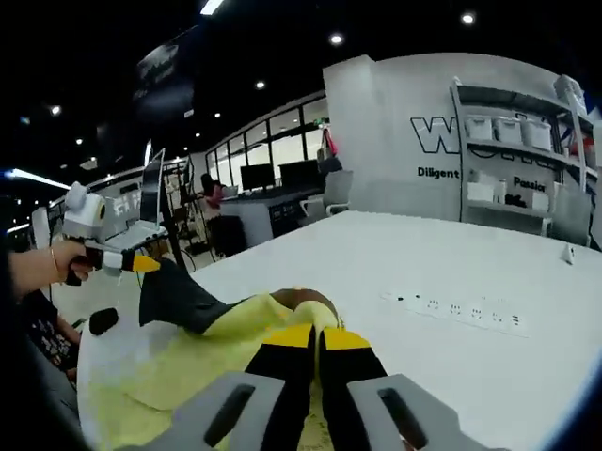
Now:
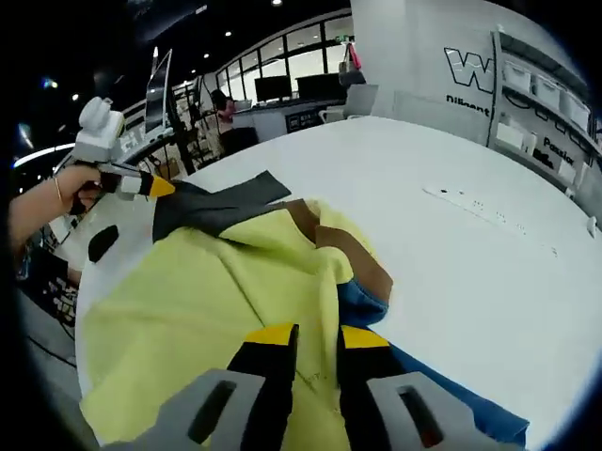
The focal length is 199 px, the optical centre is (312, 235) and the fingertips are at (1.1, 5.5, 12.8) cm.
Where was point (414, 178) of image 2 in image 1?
[375, 284]
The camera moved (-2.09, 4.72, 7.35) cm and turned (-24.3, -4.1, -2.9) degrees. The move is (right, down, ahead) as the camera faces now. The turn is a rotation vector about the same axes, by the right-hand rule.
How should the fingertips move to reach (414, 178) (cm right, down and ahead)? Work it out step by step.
Same point in image 1: (375, 284)
Lens distortion: too large to triangulate
Depth by eye ~ 27.9 cm
Right of the camera ~ 16.2 cm
Down from the camera ~ -9.0 cm
Offset = (right, down, depth) - fingertips = (16.2, -9.0, 27.9) - (1.1, 5.5, 12.8) = (15.1, -14.5, 15.1) cm
Would the fingertips close on that exact spot? no
